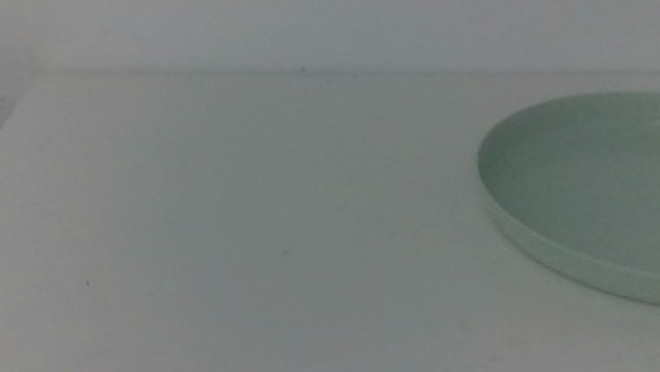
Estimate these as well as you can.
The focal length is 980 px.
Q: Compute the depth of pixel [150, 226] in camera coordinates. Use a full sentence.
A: The photo places pixel [150, 226] at a depth of 0.464 m.
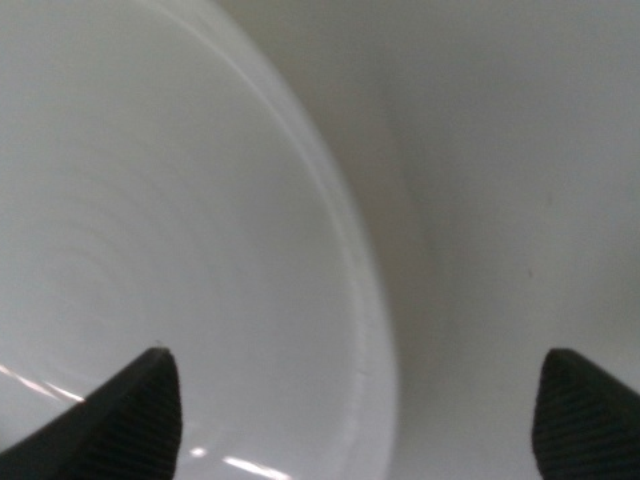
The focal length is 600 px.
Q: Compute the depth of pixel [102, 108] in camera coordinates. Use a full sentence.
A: The photo places pixel [102, 108] at a depth of 0.155 m.
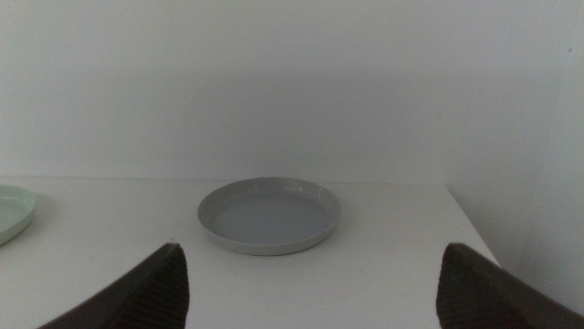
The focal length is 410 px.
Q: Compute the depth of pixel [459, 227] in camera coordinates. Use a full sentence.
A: The photo places pixel [459, 227] at a depth of 0.541 m.
